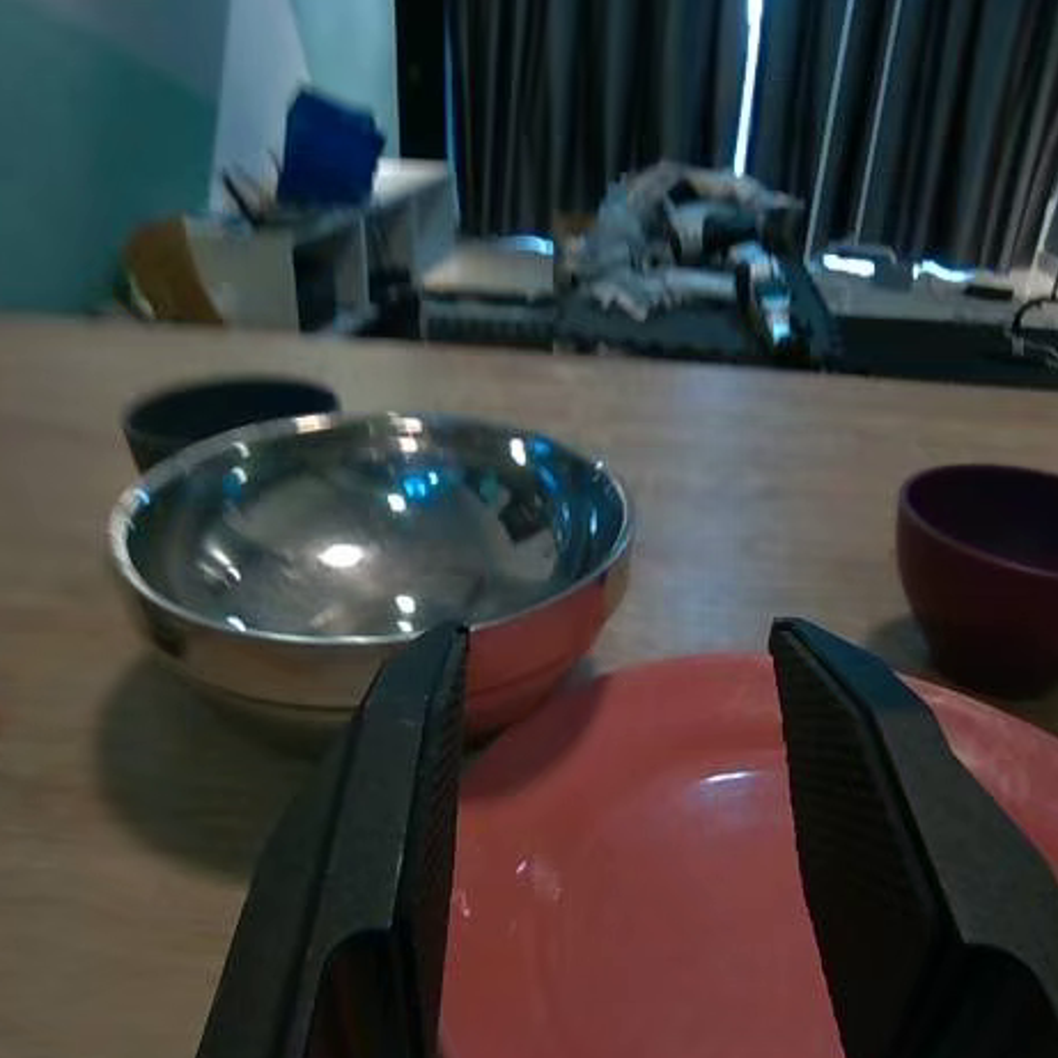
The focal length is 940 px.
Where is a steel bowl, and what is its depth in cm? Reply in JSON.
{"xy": [290, 549], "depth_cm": 32.3}
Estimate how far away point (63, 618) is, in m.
0.359
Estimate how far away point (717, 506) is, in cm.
46.5
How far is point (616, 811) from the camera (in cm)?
25.2
